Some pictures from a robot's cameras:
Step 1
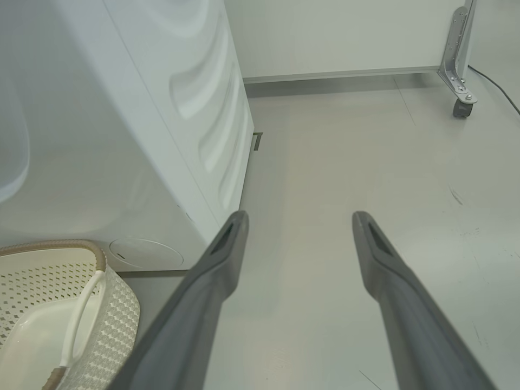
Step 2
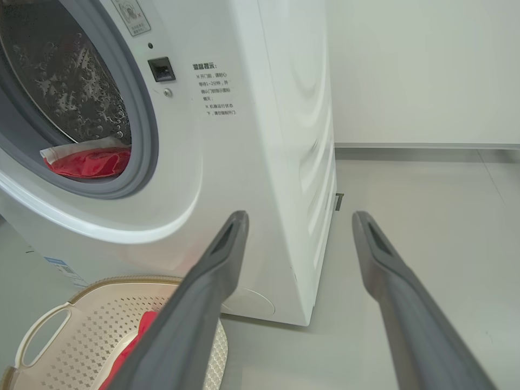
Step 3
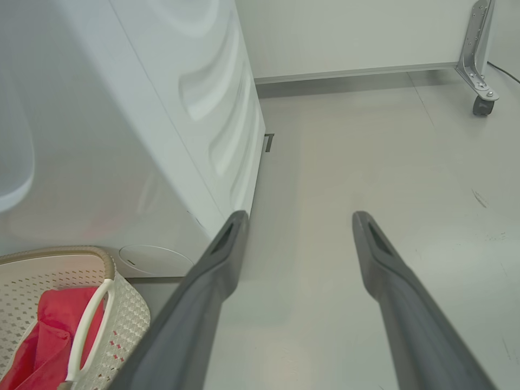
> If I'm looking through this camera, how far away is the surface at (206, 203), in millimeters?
352 millimetres
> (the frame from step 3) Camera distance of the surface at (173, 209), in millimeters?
315 millimetres
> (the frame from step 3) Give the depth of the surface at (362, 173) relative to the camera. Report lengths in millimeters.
583 millimetres
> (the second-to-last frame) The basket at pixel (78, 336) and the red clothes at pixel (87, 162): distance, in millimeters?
301 millimetres
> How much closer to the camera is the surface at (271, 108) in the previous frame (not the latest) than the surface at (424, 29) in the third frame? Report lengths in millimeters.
387 millimetres
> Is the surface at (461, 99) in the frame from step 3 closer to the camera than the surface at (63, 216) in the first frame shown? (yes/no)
No
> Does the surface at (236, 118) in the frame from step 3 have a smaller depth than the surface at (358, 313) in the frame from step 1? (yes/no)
No
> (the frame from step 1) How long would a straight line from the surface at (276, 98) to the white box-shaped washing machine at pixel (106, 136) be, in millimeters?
715 millimetres
